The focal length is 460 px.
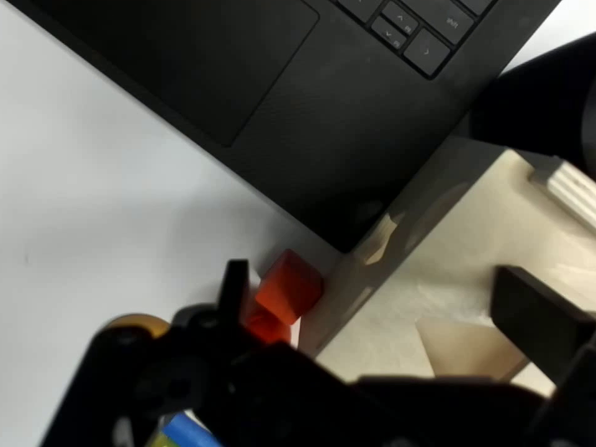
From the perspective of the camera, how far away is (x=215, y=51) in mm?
249

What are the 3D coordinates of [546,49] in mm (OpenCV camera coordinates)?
(130, -91, 244)

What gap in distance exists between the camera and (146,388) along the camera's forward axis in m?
0.104

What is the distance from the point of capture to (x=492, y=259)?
158 mm

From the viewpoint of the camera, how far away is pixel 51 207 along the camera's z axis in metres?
0.285

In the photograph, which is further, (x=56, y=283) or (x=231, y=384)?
(x=56, y=283)

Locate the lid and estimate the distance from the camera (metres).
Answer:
[505,236], 0.155 metres

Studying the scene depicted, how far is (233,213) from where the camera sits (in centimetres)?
28.0

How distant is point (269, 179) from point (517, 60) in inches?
5.78

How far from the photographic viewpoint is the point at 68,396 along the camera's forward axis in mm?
88

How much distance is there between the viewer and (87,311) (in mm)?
303

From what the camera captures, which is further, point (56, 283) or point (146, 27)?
point (56, 283)

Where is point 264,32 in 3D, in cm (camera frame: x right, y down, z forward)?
(-1.8, -10.3, 24.5)

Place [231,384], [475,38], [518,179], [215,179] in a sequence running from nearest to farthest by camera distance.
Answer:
[231,384] → [518,179] → [475,38] → [215,179]

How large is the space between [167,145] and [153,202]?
0.037m

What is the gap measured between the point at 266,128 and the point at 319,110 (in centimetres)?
3.1

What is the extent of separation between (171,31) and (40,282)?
185 millimetres

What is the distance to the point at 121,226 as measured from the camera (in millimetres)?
286
